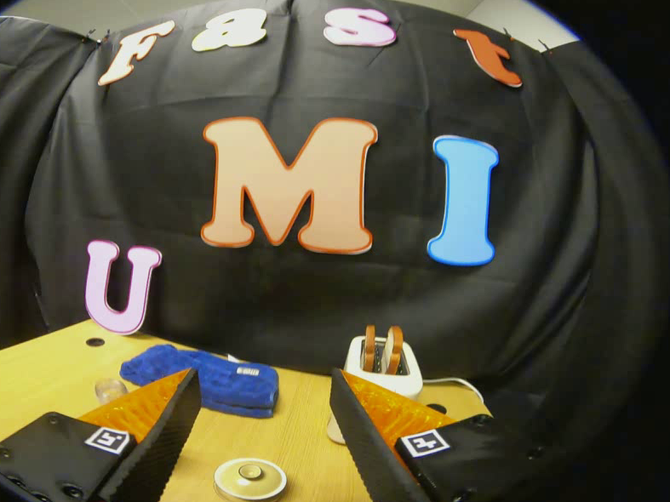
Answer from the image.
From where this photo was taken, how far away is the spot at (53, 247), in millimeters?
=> Close to 483 millimeters.
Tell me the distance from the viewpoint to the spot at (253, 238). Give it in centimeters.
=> 57.2 centimeters, roughly.
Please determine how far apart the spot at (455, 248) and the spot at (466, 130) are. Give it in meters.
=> My estimate is 0.301 meters.
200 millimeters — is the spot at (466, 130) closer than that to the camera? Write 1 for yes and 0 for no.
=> 0
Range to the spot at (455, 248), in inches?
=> The camera is 21.4 inches from the spot at (455, 248).
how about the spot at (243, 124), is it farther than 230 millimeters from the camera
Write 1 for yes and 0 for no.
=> 1
